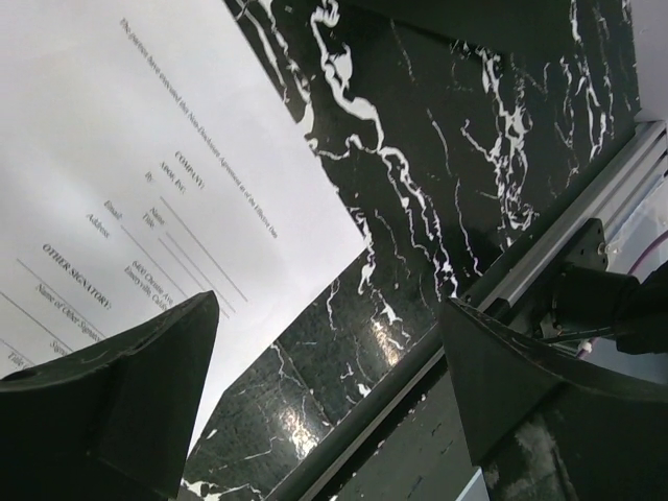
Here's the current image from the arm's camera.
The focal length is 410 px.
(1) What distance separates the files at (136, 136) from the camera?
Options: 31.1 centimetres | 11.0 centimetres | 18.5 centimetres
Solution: 18.5 centimetres
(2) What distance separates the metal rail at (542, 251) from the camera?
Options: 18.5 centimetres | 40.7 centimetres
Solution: 40.7 centimetres
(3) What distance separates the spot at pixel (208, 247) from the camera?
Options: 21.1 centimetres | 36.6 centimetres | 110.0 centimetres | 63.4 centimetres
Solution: 21.1 centimetres
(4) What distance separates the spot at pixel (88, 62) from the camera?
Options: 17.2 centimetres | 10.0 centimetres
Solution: 17.2 centimetres
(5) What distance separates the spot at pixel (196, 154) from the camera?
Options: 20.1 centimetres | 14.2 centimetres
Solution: 20.1 centimetres
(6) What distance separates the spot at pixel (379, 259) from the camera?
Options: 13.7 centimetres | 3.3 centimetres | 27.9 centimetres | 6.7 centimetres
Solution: 27.9 centimetres
